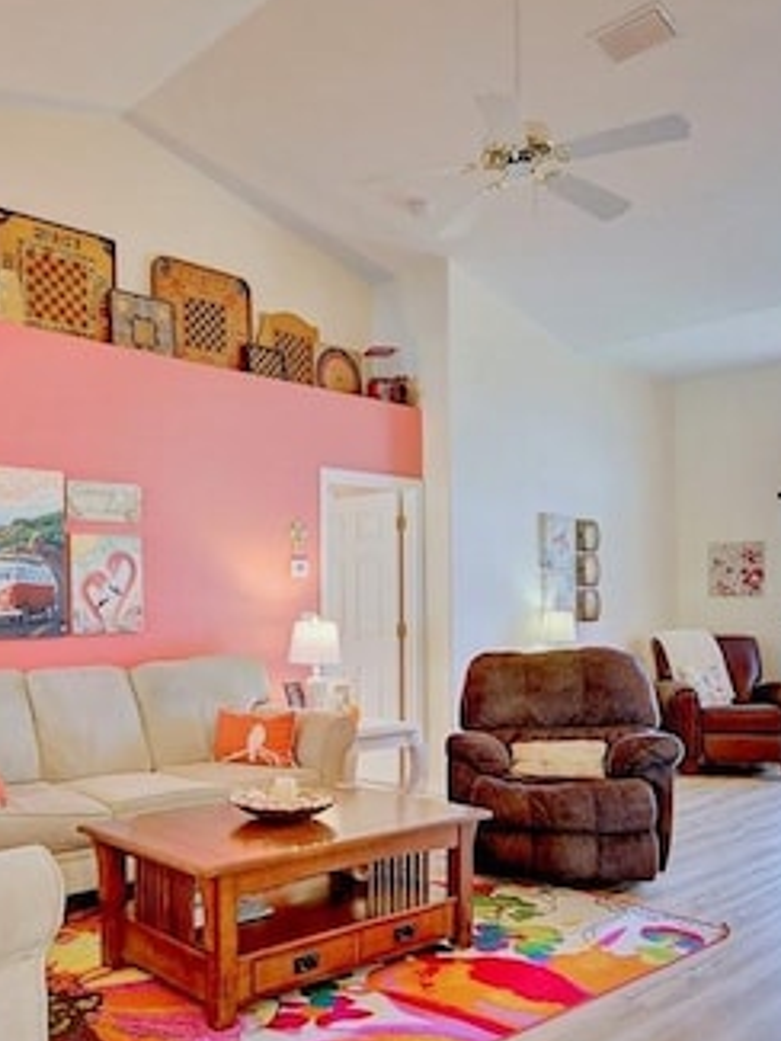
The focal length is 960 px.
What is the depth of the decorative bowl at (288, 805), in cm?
322.5
